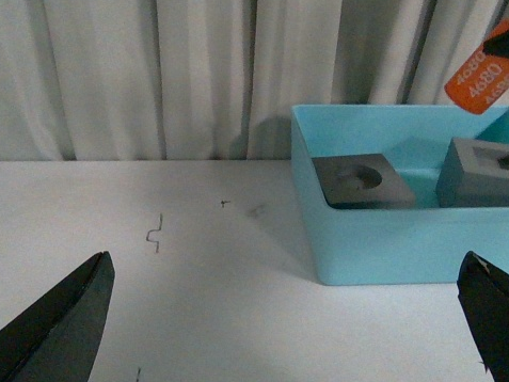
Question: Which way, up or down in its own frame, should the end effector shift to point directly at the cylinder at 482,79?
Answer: down

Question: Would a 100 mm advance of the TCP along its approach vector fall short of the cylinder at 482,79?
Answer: yep

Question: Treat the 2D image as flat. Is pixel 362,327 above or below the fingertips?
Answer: below

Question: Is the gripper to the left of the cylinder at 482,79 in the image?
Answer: yep

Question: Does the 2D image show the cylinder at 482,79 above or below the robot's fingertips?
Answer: above

